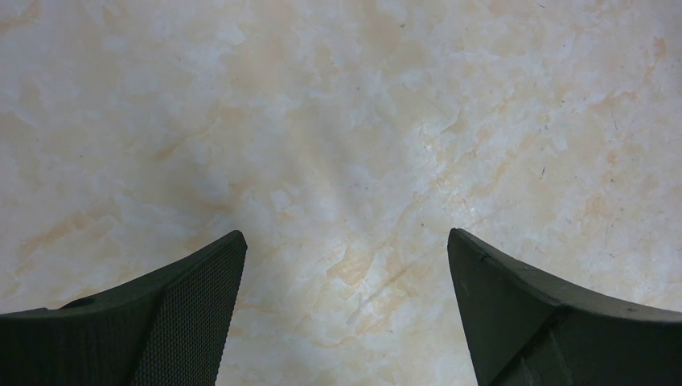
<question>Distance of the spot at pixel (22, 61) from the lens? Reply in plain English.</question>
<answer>Along the camera's viewing axis, the spot at pixel (22, 61) is 24.2 centimeters out.</answer>
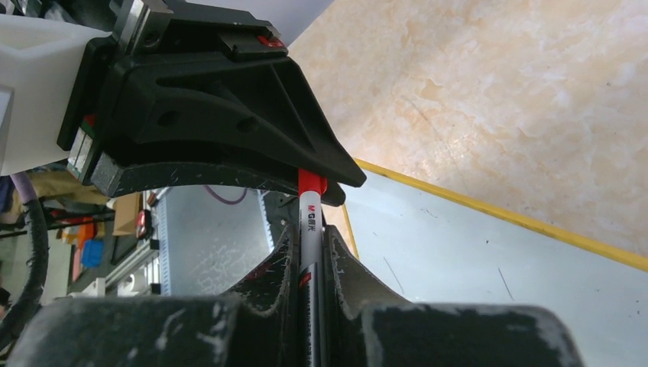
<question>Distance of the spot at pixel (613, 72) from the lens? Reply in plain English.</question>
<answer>Along the camera's viewing axis, the spot at pixel (613, 72) is 35.1 centimeters out.</answer>
